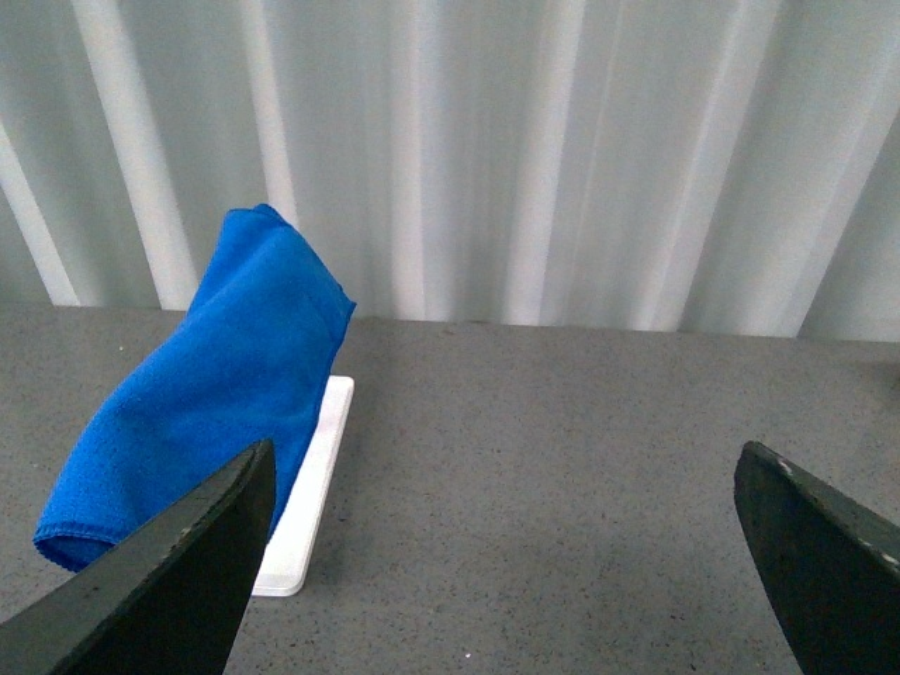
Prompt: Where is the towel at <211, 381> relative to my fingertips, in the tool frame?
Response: 14.2 cm to the left / 10.6 cm down / 18.5 cm forward

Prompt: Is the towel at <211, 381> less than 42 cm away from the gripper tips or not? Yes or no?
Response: yes

